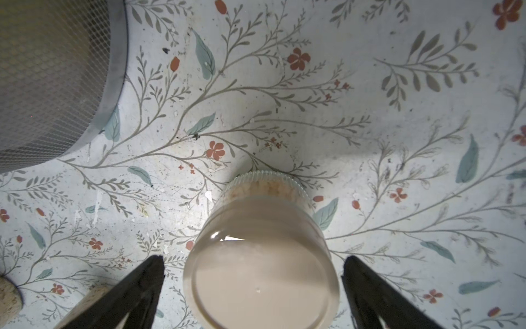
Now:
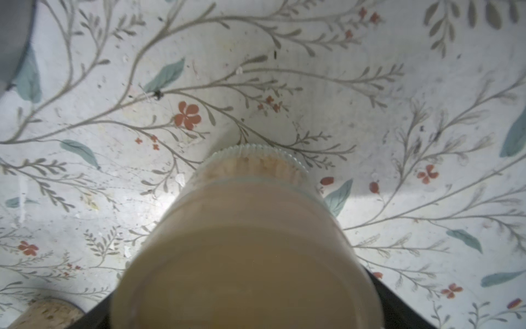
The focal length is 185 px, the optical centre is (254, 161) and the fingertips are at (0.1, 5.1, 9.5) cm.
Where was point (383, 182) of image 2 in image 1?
[362, 200]
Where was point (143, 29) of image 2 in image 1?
[189, 95]
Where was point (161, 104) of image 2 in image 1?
[197, 143]
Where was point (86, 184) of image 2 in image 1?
[142, 197]
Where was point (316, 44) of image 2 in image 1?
[305, 103]
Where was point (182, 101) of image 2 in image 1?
[212, 140]
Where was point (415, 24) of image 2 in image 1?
[375, 89]
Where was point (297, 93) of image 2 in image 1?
[293, 135]
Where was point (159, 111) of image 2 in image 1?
[196, 147]
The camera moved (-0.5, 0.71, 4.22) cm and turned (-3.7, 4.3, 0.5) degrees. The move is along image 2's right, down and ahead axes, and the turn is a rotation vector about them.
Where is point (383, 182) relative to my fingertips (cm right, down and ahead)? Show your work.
Same point in image 1: (362, 200)
Lens distortion: small
Without the rotation = (362, 200) rotated by (3.7, -4.3, -0.5) degrees = (343, 186)
Disparity in x = 343 - 383 = -40 px
Pixels from centre = 343 - 254 = 89 px
Depth = (focal length * move right - pixels from centre * move ahead) / disparity = (185 * (-0.5) - 89 * 4.22) / (-40) = (-92.5 - 375.58) / (-40) = -468.08 / (-40) = 11.7 cm
Right of the camera = (x - centre x) * depth / focal length = (383 - 254) * 11.7 / 185 = 8.2 cm
Down from the camera = (y - centre y) * depth / focal length = (182 - 161) * 11.7 / 185 = 1.3 cm
Offset = (right, down, depth) - fingertips = (8.2, 1.3, 11.7) - (0.1, 5.1, 9.5) = (8.1, -3.8, 2.2) cm
Is that point where the fingertips would close? no
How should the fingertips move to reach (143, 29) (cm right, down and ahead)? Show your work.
Same point in image 1: (189, 95)
Lens distortion: small
Without the rotation = (189, 95) rotated by (3.7, -4.3, -0.5) degrees = (170, 80)
Disparity in y = 80 - 29 = 51 px
Pixels from centre = 80 - 161 = -81 px
Depth = (focal length * move down - pixels from centre * move ahead) / disparity = (185 * 0.71 - (-81) * 4.22) / 51 = (131.35 - (-341.82)) / 51 = 473.17 / 51 = 9.3 cm
Right of the camera ~ -5.6 cm
Down from the camera ~ -6.2 cm
Offset = (right, down, depth) - fingertips = (-5.6, -6.2, 9.3) - (0.1, 5.1, 9.5) = (-5.7, -11.3, -0.2) cm
Is that point where the fingertips would close? no
